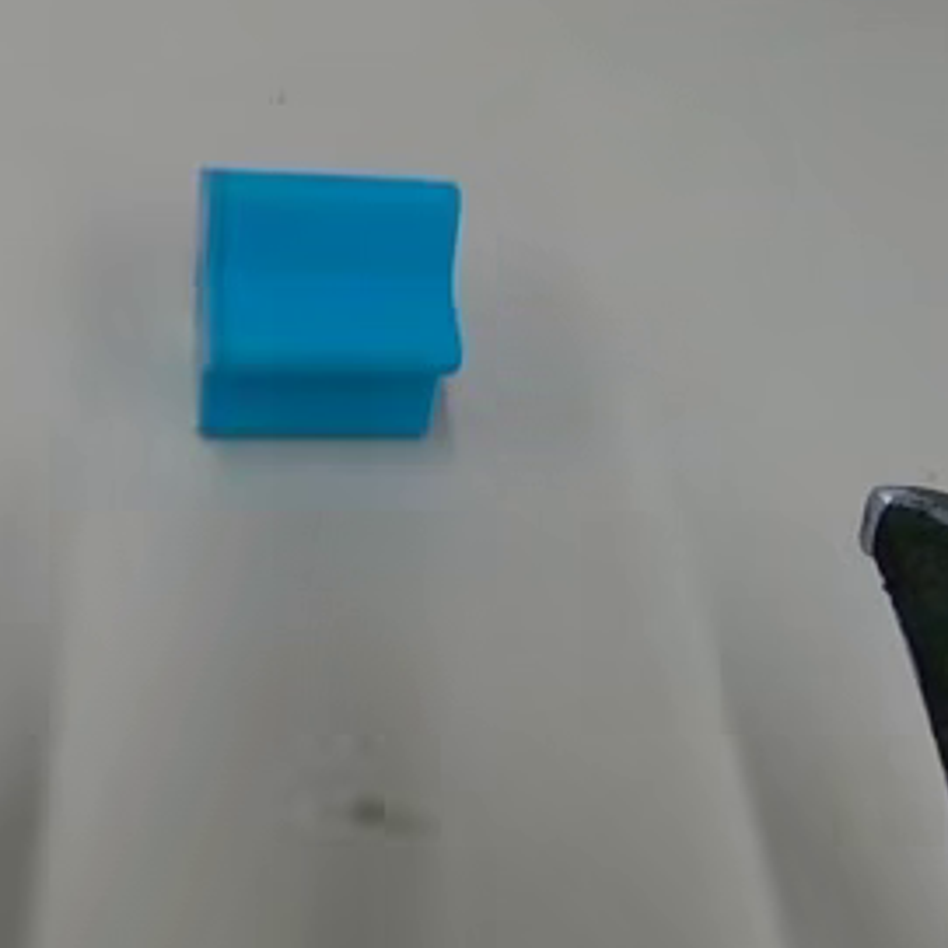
- the blue block seen at [327, 302] width (real) (cm): 2.9
- sensor-to-blue block seen at [327, 302] distance (cm): 15.5
